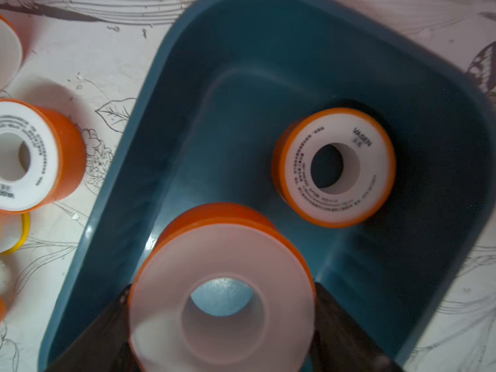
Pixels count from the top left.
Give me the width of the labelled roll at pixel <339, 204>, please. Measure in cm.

Roughly 7cm.

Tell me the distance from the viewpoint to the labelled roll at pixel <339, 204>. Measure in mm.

I'd say 141mm.

